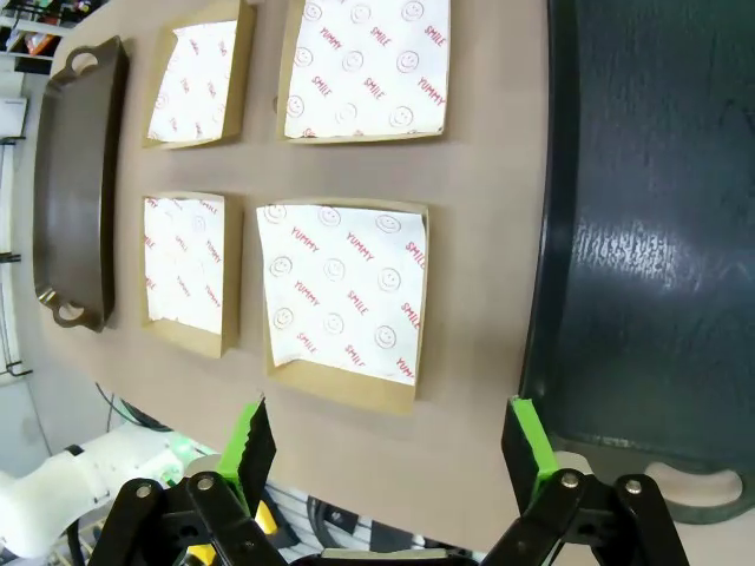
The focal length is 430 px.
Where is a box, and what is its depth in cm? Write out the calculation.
Pixel: (343, 296)
Opposite edges: (264, 305), (425, 305)
Apparent size = 425 - 264 = 161 px
Physical size ≈ 12.6 cm
Distance from the camera = focal length × physical size / apparent size = 430 × 12.6 / 161 = 33.7 cm
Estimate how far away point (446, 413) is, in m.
0.309
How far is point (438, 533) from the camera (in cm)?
32.6
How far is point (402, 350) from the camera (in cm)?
31.7
